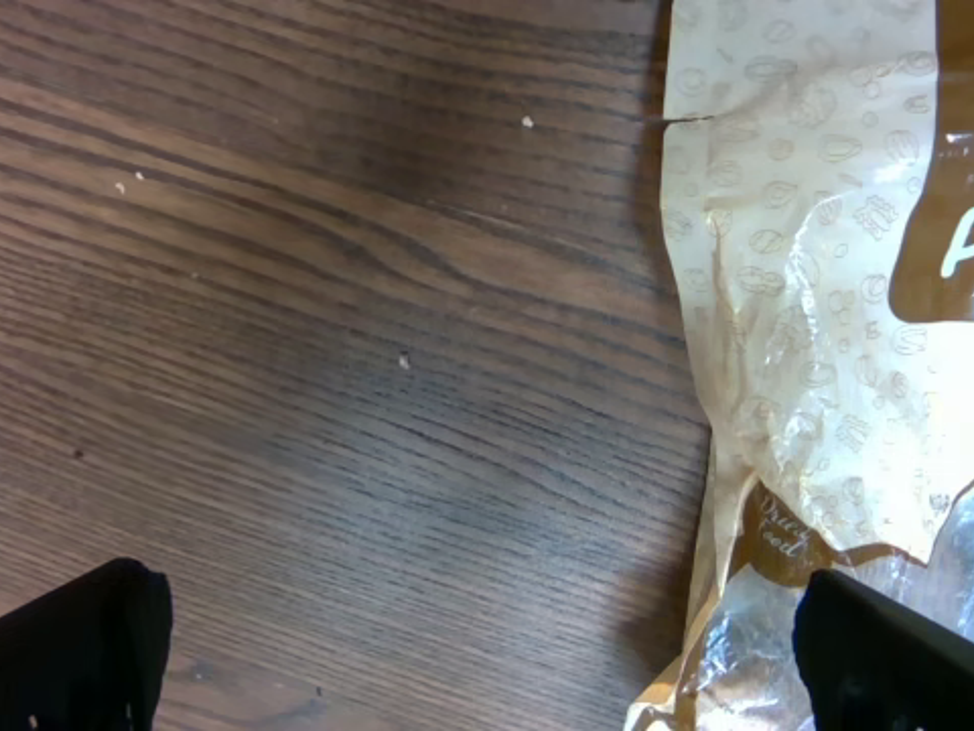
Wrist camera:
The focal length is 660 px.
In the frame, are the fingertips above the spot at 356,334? No.
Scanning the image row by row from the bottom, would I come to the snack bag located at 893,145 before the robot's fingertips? No.
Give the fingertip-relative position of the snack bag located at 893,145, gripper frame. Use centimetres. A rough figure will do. The move is 7 cm to the right, 6 cm up and 4 cm forward.
